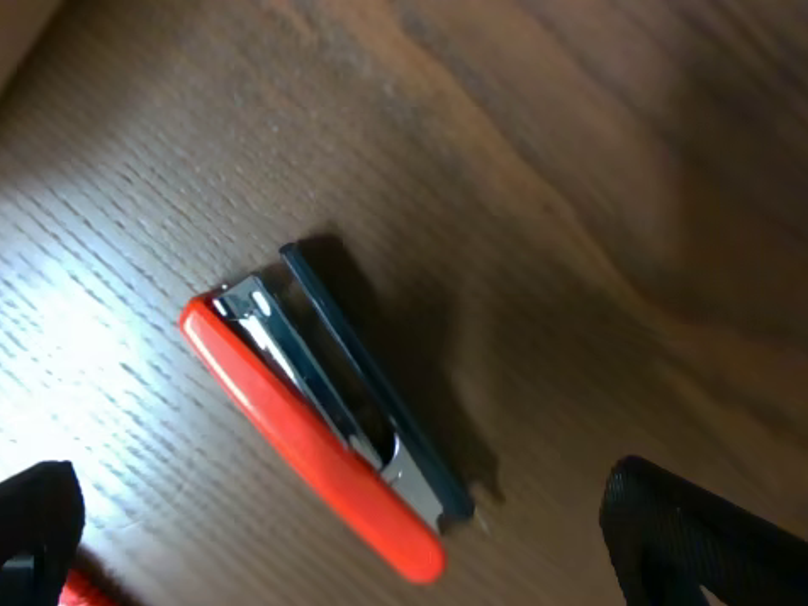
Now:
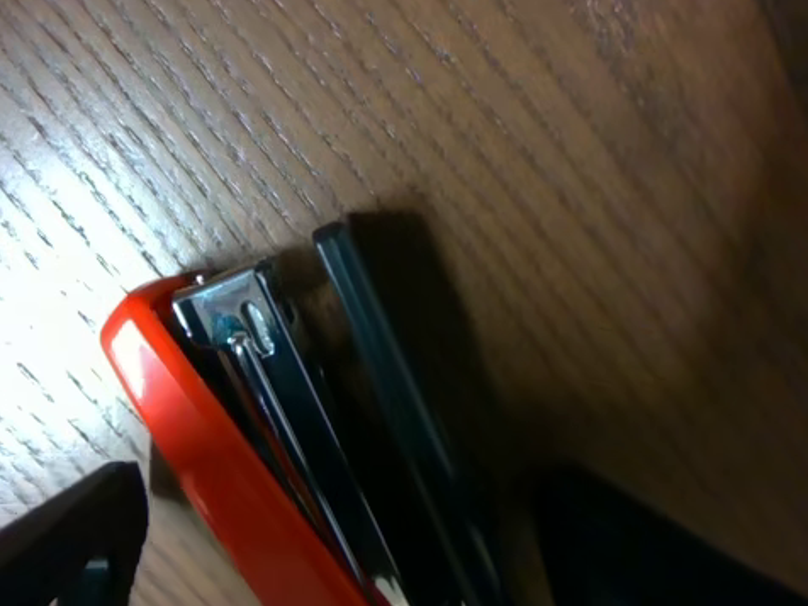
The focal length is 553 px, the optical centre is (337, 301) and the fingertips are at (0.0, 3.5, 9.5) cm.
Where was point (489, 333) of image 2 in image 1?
[385, 293]
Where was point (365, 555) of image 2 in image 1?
[337, 418]
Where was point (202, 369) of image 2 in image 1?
[234, 330]
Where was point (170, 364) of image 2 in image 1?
[218, 329]
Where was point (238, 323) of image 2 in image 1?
[249, 304]
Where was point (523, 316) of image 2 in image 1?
[402, 280]
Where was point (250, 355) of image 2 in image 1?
[258, 320]
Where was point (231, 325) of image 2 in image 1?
[245, 305]
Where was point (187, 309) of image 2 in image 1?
[221, 301]
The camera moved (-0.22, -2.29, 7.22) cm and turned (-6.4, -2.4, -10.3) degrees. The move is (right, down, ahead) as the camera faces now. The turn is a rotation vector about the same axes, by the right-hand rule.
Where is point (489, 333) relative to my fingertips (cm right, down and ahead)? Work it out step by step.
Match in image 1: (385, 293)
Lens distortion: small
Corrected for the turn = (385, 293) rotated by (6.4, 2.4, 10.3) degrees = (415, 242)
Shift in y = 242 - 333 = -91 px
Pixels from centre = 242 - 301 = -59 px
Depth = (focal length × move down - pixels from centre × move ahead) / shift = (553 × (-2.29) - (-59) × 7.22) / (-91) = (-1266.37 - (-425.98)) / (-91) = -840.39 / (-91) = 9.2 cm
Right of the camera = (x - centre x) × depth / focal length = (489 - 337) × 9.2 / 553 = 2.5 cm
Down from the camera = (y - centre y) × depth / focal length = (333 - 301) × 9.2 / 553 = 0.5 cm
From the fingertips = (right, down, depth) - fingertips = (2.5, 0.5, 9.2) - (0.0, 3.5, 9.5) = (2.5, -3.0, -0.3) cm
Between the fingers? no
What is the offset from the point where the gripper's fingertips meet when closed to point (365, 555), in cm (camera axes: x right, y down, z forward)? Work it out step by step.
Match in image 1: (337, 418)
Lens distortion: small
Corrected for the turn = (337, 418) rotated by (6.4, 2.4, 10.3) degrees = (345, 355)
Shift in y = 355 - 555 = -200 px
Pixels from centre = 355 - 301 = 54 px
Depth = (focal length × move down - pixels from centre × move ahead) / shift = (553 × (-2.29) - 54 × 7.22) / (-200) = (-1266.37 - 389.88) / (-200) = -1656.25 / (-200) = 8.3 cm
Right of the camera = (x - centre x) × depth / focal length = (365 - 337) × 8.3 / 553 = 0.4 cm
Down from the camera = (y - centre y) × depth / focal length = (555 - 301) × 8.3 / 553 = 3.8 cm
From the fingertips = (right, down, depth) - fingertips = (0.4, 3.8, 8.3) - (0.0, 3.5, 9.5) = (0.4, 0.3, -1.2) cm
Between the fingers? yes
